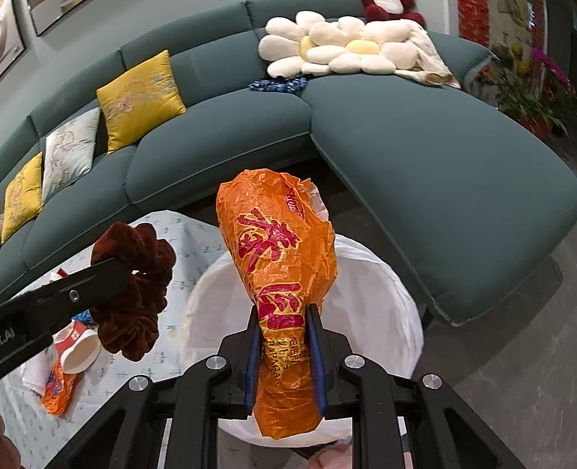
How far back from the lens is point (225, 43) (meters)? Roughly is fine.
1.03
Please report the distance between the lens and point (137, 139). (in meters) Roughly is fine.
0.98
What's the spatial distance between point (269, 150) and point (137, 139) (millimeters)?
662
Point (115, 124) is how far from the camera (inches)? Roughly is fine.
36
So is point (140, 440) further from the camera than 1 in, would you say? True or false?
true
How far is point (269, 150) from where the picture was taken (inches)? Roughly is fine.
33
